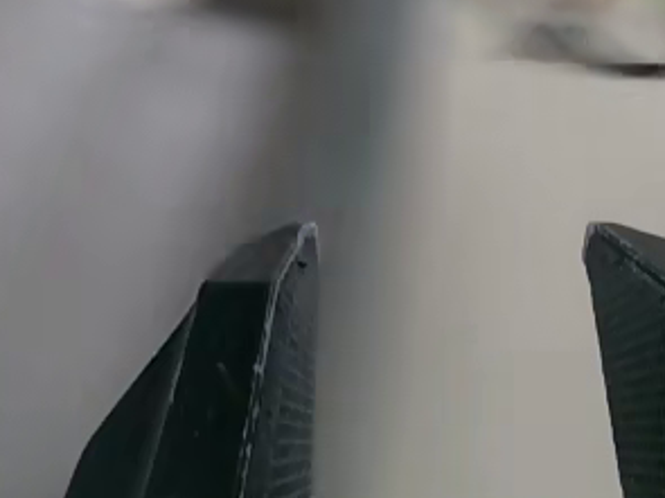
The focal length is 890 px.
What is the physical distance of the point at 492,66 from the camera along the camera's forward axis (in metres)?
0.201

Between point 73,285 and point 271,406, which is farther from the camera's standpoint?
point 73,285

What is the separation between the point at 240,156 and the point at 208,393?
11.9 centimetres

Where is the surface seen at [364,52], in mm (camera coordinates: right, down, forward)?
(7, -45, 203)

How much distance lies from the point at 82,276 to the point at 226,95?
0.052m

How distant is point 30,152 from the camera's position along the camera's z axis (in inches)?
7.38

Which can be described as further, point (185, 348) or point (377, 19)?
point (377, 19)

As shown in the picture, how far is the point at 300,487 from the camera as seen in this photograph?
0.282 ft

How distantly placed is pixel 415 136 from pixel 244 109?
0.038 meters

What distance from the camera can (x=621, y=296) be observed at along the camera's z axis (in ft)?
0.300

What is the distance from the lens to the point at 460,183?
18.1cm

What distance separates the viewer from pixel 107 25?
0.208 m

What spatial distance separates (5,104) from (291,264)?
12.8 cm

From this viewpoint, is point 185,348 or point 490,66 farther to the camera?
point 490,66

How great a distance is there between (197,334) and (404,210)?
0.342 ft

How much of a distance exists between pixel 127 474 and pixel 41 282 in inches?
4.28

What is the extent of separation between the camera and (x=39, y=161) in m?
0.186

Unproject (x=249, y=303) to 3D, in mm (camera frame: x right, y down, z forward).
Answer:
(-7, 5, 79)

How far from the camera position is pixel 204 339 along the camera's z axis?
7.6 centimetres

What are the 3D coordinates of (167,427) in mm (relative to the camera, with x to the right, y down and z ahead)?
(-12, 14, 70)

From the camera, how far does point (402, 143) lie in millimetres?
188
